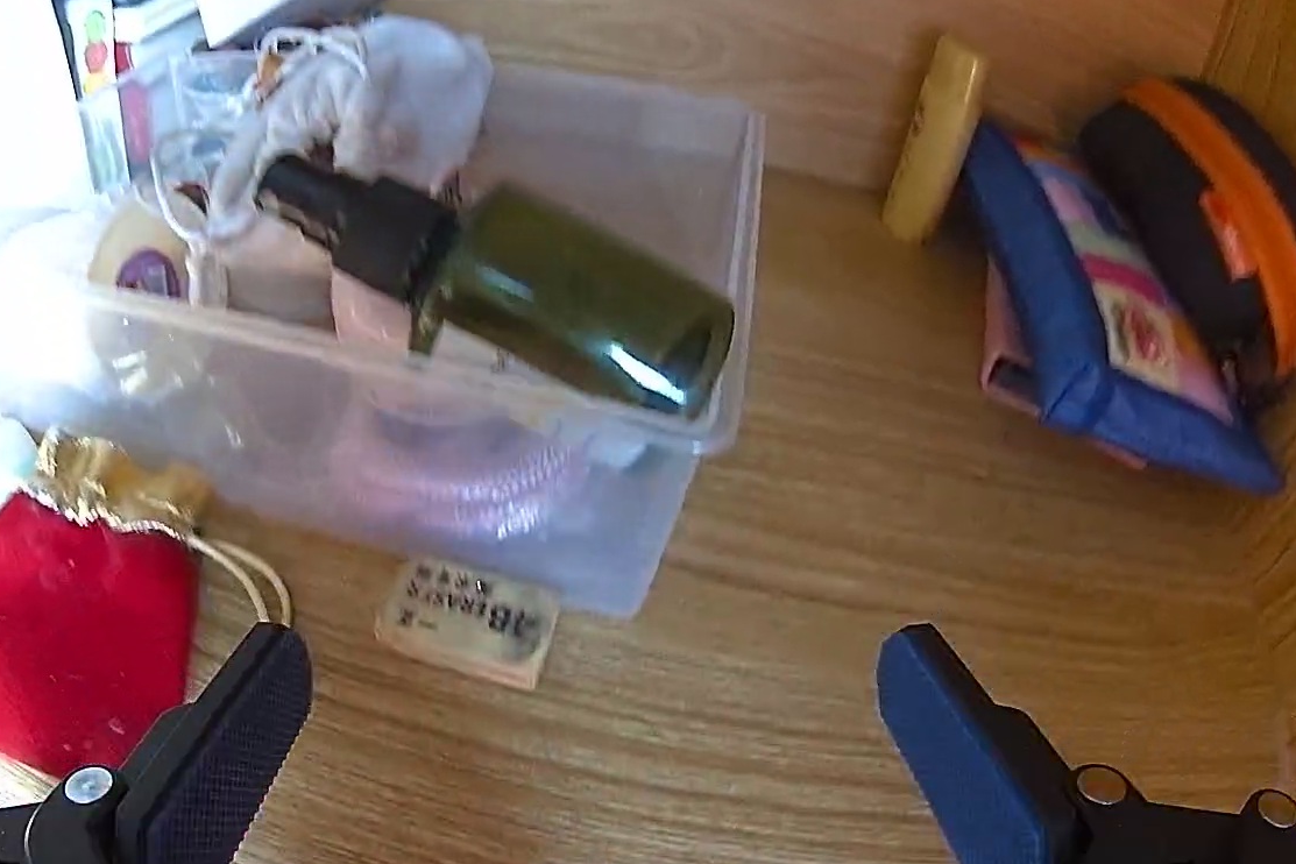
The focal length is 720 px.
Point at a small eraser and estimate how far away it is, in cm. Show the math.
Location: (468, 625)
Endpoints: (385, 598), (551, 645)
Apparent span = √((551 − 385)² + (645 − 598)²) = 173 px
Real span ≈ 4.1 cm
Distance from the camera = focal length × real span / apparent span = 720 × 4.1 / 173 = 17.1 cm
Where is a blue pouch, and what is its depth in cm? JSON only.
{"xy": [1102, 328], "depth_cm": 18.5}
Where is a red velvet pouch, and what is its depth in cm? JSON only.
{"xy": [55, 631], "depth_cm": 13.6}
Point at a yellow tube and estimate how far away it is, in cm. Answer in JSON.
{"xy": [933, 136], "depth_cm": 27.2}
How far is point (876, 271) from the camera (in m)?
0.296
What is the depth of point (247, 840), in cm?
12.6
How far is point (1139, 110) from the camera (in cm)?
21.6
